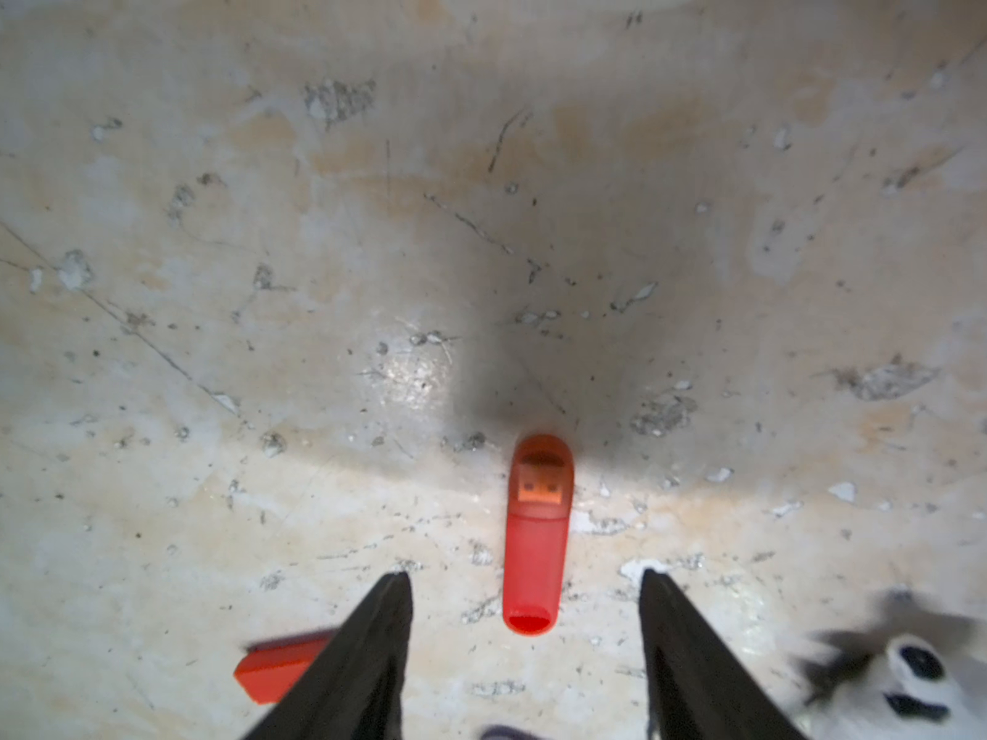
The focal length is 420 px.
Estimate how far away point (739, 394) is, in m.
0.10
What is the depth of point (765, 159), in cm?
8.5
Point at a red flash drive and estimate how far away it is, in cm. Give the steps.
Location: (536, 510)
Endpoints: (506, 533), (567, 537)
Size in pixels = √((567 - 506)² + (537 - 533)²) = 61 px
True size ≈ 1.6 cm
Depth = focal length × true size / size in pixels = 420 × 1.6 / 61 = 11.0 cm
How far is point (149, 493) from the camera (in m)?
0.12
